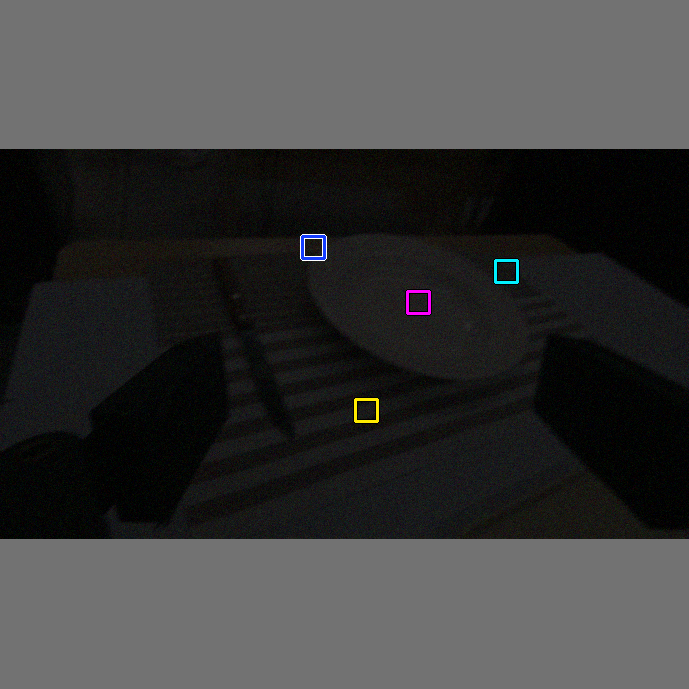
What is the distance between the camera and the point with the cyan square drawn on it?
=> Its depth is about 490mm.
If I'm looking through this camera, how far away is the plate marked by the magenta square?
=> The plate marked by the magenta square sits about 368mm away.
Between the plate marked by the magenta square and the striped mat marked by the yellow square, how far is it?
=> Looks like 151mm.
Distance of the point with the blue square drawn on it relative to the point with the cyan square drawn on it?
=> I'd say 270mm.
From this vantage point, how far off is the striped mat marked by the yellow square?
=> Roughly 266mm from the viewpoint.
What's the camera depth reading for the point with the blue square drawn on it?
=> Roughly 464mm.
